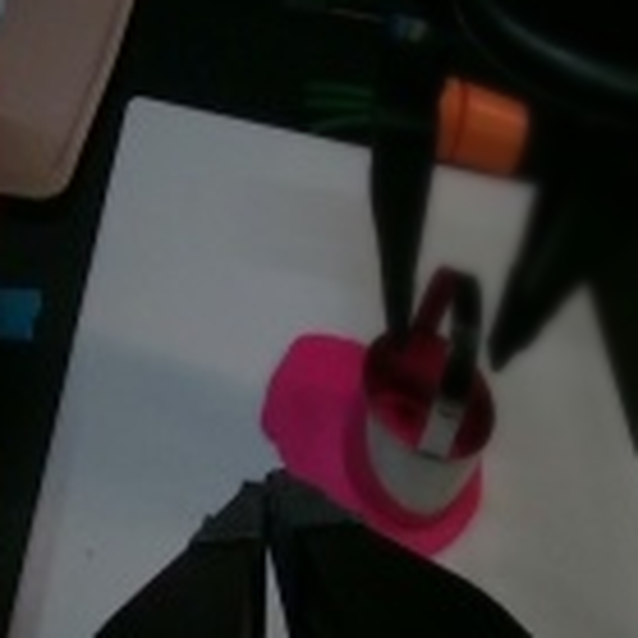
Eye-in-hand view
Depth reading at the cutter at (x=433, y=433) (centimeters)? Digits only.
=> 26.2
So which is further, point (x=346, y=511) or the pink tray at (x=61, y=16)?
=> pink tray at (x=61, y=16)
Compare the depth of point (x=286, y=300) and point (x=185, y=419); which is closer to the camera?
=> point (x=185, y=419)
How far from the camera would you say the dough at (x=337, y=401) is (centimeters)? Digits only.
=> 32.5
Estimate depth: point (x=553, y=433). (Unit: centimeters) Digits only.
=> 35.3
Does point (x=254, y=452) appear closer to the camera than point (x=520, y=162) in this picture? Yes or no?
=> Yes
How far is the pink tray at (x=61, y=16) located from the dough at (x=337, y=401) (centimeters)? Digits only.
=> 28.2
